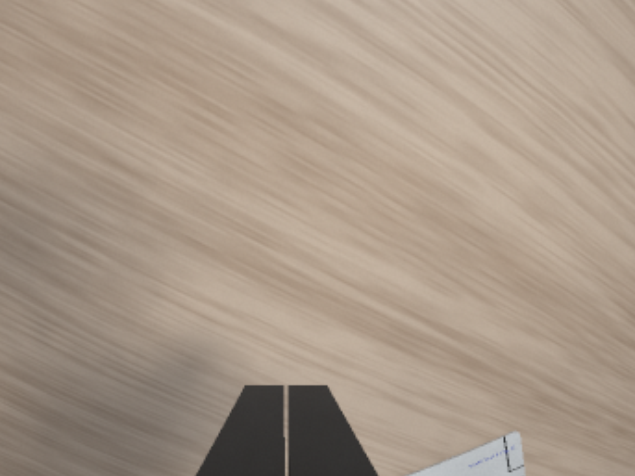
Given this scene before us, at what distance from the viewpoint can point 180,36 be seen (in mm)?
118

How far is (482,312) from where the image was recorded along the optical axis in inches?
6.24

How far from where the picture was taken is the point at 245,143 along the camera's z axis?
130 millimetres

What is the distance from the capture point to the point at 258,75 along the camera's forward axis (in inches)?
4.88

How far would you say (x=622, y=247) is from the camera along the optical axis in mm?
159

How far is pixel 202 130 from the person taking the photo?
0.127m

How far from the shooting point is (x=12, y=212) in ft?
0.416

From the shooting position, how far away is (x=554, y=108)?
138mm

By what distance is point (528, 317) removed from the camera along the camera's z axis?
0.162m
